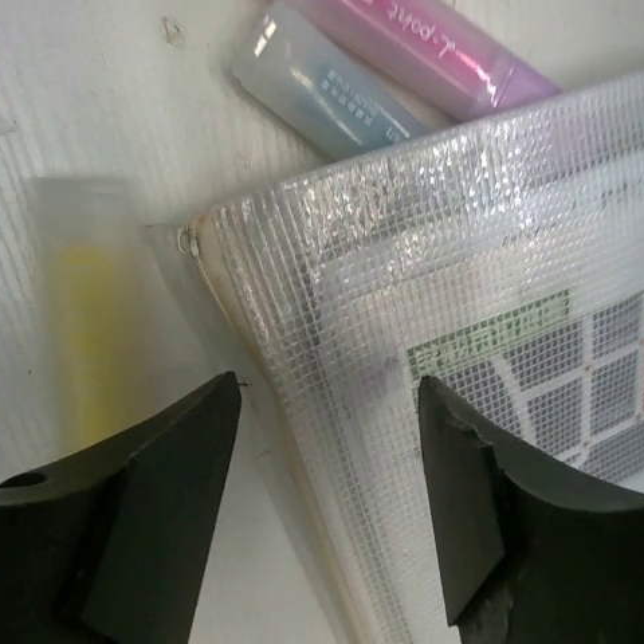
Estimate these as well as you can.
In Hebrew reading order, which of the pale blue tube at pixel [287, 66] or the pink highlighter at pixel [419, 40] would be read last?
A) the pink highlighter
B) the pale blue tube
-> B)
If the yellow highlighter at pixel [87, 218] and the pale blue tube at pixel [287, 66] were packed in a box in reverse order from how the photo shows them, which side would the yellow highlighter at pixel [87, 218] be on, left or right?
A) left
B) right
-> B)
The arm nudges the yellow highlighter at pixel [87, 218] directly toward the pink highlighter at pixel [419, 40]. In which image direction does the yellow highlighter at pixel [87, 218] move, left or right?
A) left
B) right
-> B)
